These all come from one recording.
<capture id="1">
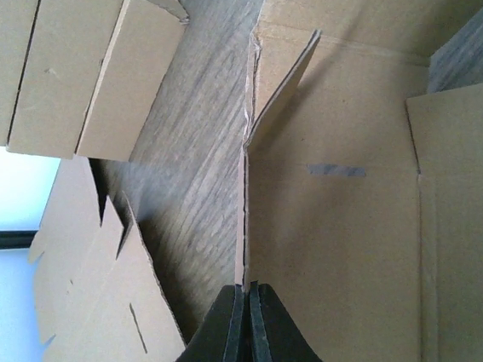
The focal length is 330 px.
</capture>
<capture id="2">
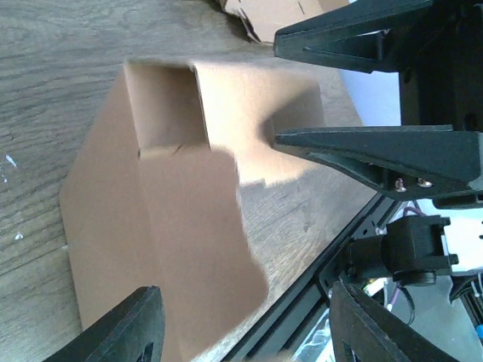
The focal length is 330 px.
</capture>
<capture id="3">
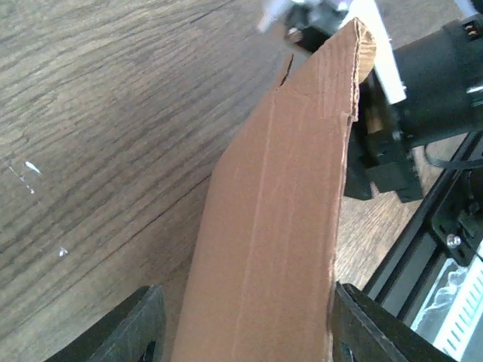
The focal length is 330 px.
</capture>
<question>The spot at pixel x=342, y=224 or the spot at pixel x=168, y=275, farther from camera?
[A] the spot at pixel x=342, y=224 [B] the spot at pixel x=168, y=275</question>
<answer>[A] the spot at pixel x=342, y=224</answer>
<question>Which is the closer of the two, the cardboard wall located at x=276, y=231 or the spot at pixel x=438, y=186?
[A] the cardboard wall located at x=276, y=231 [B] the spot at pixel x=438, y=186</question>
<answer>[A] the cardboard wall located at x=276, y=231</answer>
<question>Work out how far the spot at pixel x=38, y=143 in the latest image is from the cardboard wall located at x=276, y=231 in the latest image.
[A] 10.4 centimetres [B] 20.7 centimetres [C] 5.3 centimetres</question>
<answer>[B] 20.7 centimetres</answer>
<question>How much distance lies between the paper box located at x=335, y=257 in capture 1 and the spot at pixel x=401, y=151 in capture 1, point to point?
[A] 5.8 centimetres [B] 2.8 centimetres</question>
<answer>[A] 5.8 centimetres</answer>
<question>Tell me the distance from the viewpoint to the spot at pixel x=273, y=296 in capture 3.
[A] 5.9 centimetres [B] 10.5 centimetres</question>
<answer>[B] 10.5 centimetres</answer>
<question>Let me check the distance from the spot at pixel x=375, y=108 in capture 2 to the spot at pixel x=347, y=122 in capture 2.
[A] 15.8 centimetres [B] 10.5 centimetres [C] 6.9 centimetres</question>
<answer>[B] 10.5 centimetres</answer>
